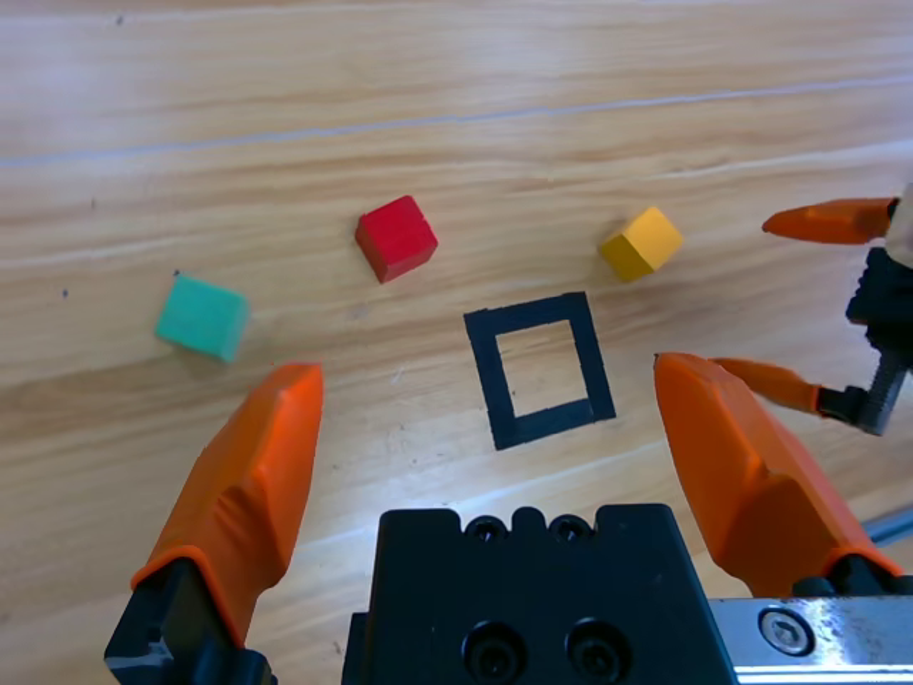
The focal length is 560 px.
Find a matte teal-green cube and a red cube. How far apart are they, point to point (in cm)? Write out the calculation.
Matte teal-green cube: pixel (204, 317), depth ~ 33.5 cm
Red cube: pixel (397, 241), depth ~ 37.2 cm
Gap across the image ~ 12.3 cm
Depth gap = 37.2 - 33.5 = 3.7 cm
Distance = sqrt(gap across the image**2 + depth gap**2) = sqrt(12.3**2 + 3.7**2) = 12.8 cm
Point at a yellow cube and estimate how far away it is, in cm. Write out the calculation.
Position in the image: (645, 246)
Edge pixels: (614, 267), (673, 224)
Span in the image = sqrt((673 - 614)**2 + (267 - 224)**2) = 73 px
Actual span ~ 5.4 cm
Depth = focal length * actual span / span in the image = 560 * 5.4 / 73 = 41.4 cm
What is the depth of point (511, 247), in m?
0.436
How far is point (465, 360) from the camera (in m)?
0.413
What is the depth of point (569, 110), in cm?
46.7
